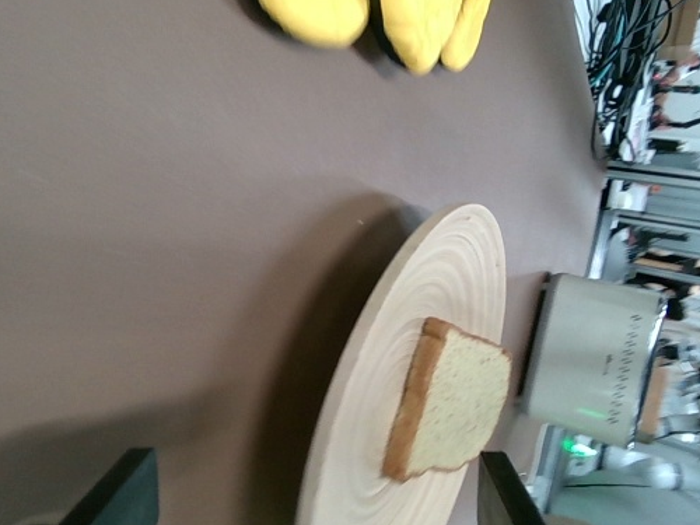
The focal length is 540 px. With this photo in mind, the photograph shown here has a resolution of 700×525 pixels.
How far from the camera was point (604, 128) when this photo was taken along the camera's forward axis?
1.16 metres

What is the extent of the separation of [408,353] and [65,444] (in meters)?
0.22

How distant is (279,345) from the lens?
260mm

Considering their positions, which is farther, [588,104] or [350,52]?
[588,104]

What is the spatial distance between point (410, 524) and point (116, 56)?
1.231 feet

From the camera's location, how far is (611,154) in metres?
1.31

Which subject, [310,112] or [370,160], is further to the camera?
[370,160]

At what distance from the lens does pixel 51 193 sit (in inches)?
5.89

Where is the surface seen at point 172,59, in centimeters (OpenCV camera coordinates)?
(-5.7, -6.6, 17.4)

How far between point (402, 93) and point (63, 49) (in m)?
0.21

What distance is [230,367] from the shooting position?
0.23 metres

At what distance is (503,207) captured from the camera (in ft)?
1.87

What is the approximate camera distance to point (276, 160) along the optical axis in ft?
0.76

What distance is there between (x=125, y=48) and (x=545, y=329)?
2.629 ft

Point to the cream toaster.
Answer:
(594,356)

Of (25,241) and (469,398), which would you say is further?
(469,398)

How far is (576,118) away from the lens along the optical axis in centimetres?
84.7

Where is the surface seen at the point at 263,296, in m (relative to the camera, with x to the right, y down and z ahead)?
(-0.038, 0.015, 0.243)
